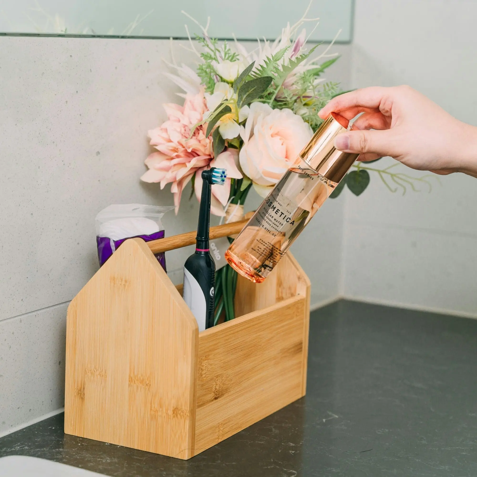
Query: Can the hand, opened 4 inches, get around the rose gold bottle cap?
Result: yes
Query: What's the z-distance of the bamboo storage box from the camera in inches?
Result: 35
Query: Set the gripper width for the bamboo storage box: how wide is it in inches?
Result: 9
